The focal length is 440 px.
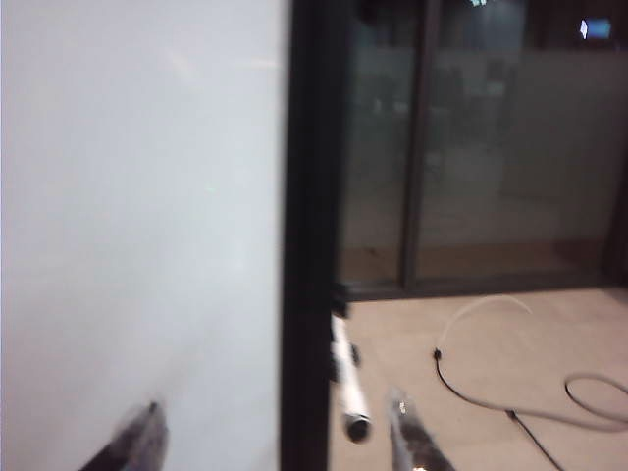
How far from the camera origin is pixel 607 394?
1.577m

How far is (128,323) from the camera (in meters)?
0.283

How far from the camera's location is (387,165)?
2.000 meters

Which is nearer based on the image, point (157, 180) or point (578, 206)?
point (157, 180)

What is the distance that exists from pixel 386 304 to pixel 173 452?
6.330 ft

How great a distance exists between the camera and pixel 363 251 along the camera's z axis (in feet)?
7.008

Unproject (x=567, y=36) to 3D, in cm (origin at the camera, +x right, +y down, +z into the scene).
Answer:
(105.8, -84.2, 191.0)

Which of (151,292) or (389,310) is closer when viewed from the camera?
(151,292)

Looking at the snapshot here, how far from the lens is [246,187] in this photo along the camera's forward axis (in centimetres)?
26.3

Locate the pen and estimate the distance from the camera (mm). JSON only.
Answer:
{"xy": [347, 383], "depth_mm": 298}

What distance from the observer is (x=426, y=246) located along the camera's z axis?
2152 millimetres

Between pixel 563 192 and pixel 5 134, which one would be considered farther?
pixel 563 192

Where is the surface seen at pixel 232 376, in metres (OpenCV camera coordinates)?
(-0.060, 0.097, 0.306)

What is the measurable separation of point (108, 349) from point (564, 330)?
7.021 feet

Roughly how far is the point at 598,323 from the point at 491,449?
1088mm

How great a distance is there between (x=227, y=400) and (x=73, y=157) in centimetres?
18.6

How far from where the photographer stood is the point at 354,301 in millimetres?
2209

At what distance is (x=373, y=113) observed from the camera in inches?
75.19
